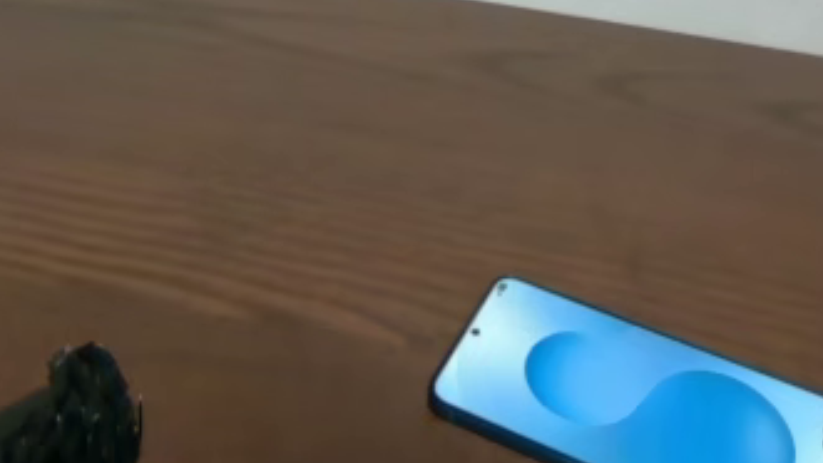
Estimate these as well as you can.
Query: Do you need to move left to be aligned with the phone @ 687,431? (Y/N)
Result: N.
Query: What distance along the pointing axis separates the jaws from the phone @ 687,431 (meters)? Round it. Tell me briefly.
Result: Along the tool axis, the phone @ 687,431 sits beyond the tool tip by 0.15 m.
